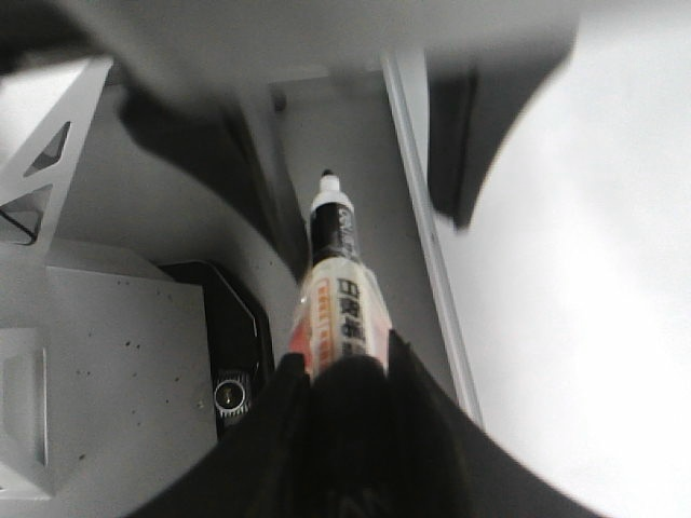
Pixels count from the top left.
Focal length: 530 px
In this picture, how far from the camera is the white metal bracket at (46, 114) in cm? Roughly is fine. 38
